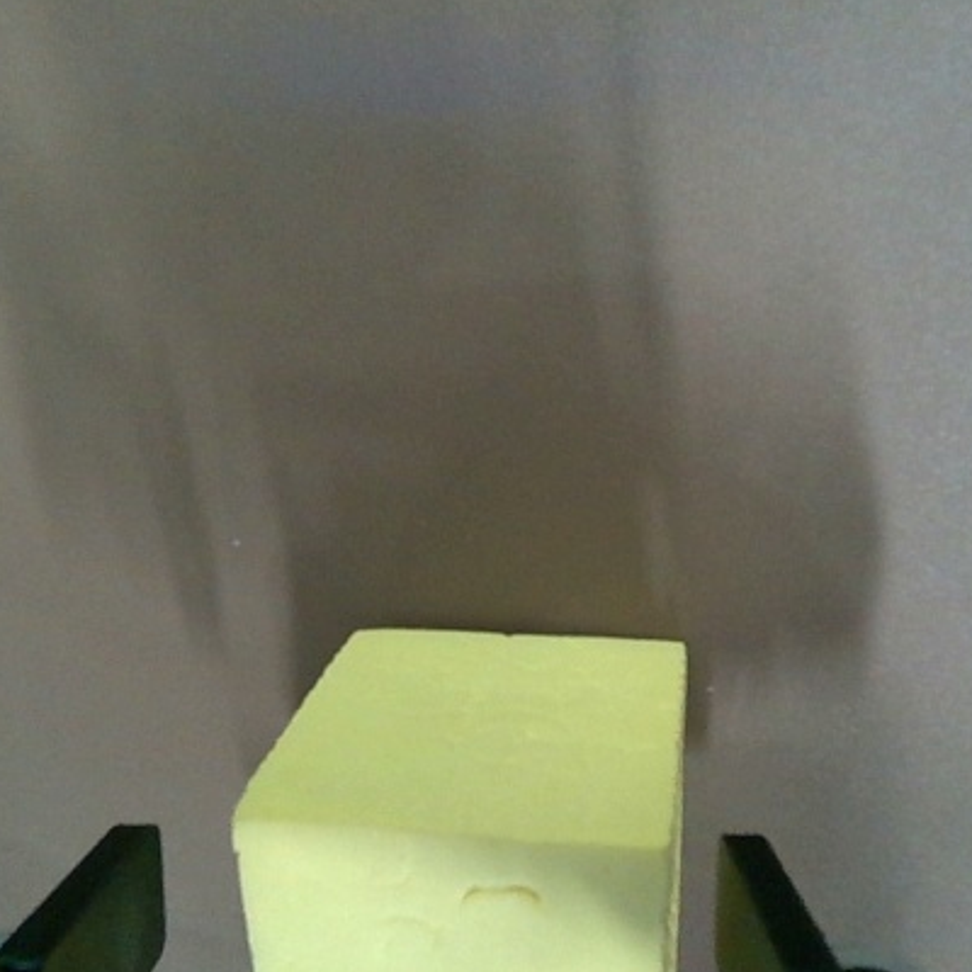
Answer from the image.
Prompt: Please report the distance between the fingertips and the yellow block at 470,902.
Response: 1.7 in

